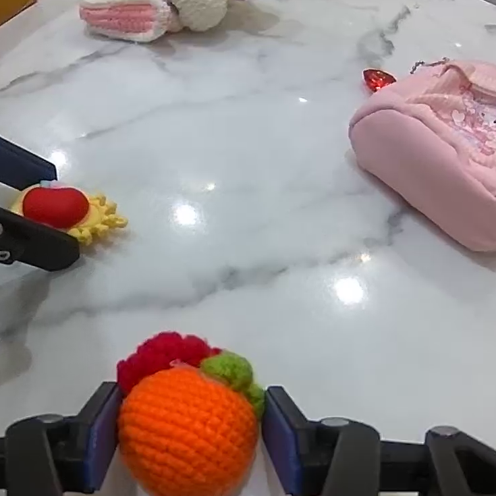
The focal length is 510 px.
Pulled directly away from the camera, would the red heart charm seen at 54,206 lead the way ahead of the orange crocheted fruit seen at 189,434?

yes

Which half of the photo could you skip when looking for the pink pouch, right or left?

left

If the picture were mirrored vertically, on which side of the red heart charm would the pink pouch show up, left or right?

right

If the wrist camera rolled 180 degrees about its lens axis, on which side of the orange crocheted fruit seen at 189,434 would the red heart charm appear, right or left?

right

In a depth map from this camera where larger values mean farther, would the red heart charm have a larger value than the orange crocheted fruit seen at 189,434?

yes

